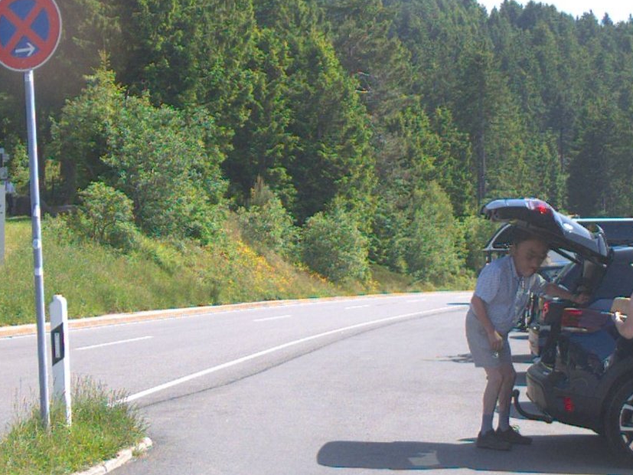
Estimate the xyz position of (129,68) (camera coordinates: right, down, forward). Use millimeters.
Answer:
(-9235, -7952, 60933)

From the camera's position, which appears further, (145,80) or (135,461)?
(145,80)

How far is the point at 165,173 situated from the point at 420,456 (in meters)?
43.5

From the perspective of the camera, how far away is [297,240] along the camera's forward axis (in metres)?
71.9

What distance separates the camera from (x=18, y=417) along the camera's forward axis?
38.2 feet

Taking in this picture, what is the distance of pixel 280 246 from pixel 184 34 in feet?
47.7

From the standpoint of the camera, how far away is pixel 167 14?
59350 mm

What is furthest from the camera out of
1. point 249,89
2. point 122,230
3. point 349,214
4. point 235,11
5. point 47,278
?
point 349,214

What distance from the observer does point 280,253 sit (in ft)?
235

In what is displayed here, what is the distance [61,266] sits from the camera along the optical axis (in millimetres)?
39667

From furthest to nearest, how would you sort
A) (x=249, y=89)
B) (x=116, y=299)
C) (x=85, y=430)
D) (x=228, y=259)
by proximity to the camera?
1. (x=249, y=89)
2. (x=228, y=259)
3. (x=116, y=299)
4. (x=85, y=430)

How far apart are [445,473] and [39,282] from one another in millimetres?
27910

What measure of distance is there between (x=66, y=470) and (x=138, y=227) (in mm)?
41435

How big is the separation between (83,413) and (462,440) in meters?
3.36

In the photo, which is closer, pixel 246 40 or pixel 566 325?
pixel 566 325

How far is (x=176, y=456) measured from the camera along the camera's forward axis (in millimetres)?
9325

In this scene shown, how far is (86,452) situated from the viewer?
28.1 ft

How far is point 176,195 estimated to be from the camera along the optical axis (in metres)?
53.8

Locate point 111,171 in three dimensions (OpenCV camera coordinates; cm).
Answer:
(-873, -265, 5224)

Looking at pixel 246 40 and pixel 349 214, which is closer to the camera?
pixel 246 40

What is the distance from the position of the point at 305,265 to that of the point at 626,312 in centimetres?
6328

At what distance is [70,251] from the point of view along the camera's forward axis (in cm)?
4278

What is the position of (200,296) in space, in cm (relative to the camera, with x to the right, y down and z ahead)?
(-458, 221, 4836)
